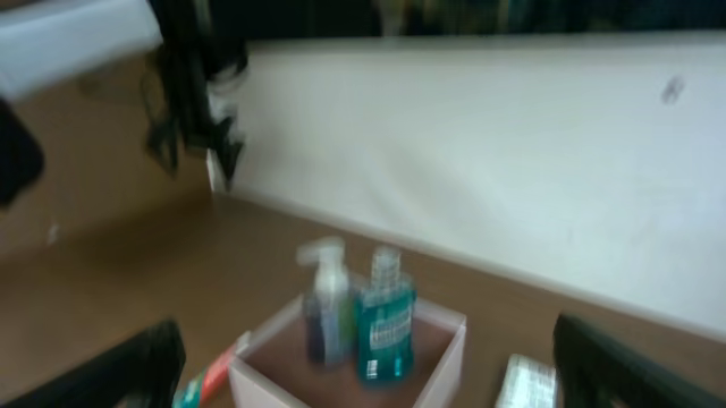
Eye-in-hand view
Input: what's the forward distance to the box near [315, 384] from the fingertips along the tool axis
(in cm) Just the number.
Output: 24.7
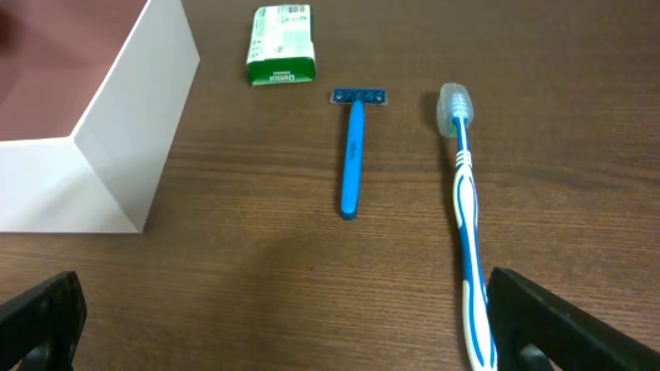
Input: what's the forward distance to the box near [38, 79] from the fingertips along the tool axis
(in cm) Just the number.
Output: 32.0
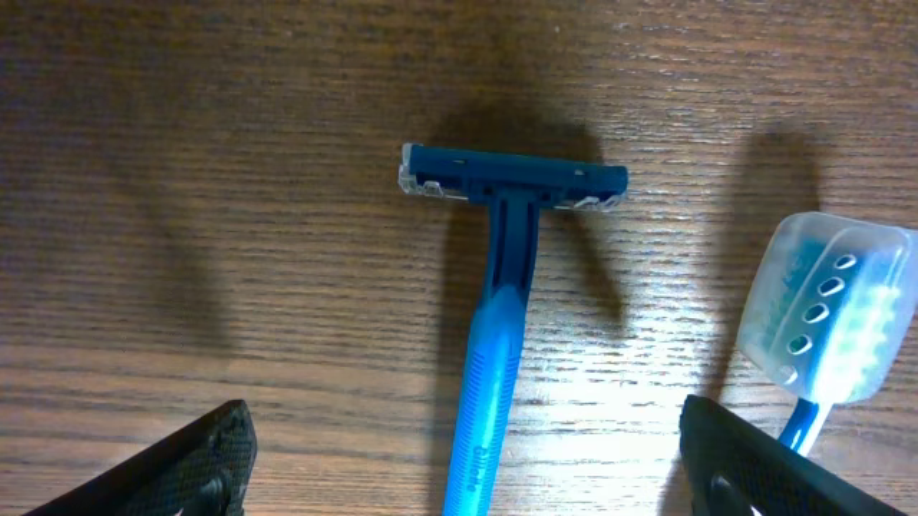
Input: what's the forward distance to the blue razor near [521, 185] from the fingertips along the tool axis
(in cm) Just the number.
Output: 1.1
